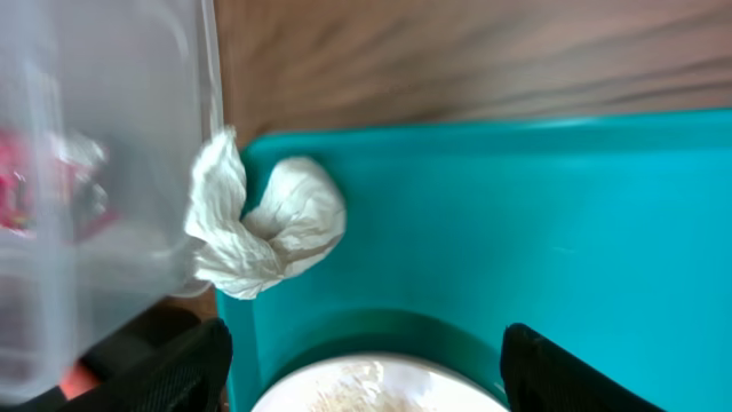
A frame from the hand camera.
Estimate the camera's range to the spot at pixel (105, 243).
The spot at pixel (105, 243) sits about 23.8 cm away.
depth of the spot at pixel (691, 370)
17.5 cm, roughly.
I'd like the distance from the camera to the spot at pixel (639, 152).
Looks like 16.4 cm.
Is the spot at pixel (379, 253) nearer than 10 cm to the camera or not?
no
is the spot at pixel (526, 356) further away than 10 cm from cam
no
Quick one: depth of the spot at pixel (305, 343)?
Around 22.0 cm.
